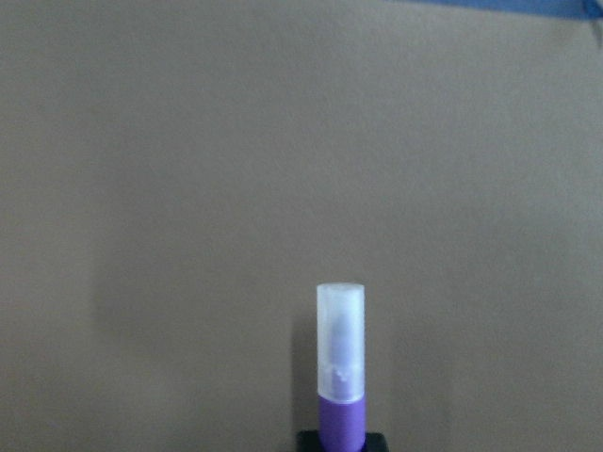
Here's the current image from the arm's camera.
Q1. In this picture, how far from the camera is the surface at (349, 329)? Tell me briefly.
A1. Depth: 0.154m.

Q2. is the surface at (340, 380) closer than 0.3m to the camera
A2. yes

Q3. Let me know the depth of the surface at (483, 330). Tell me briefly.
A3. Around 0.165m.

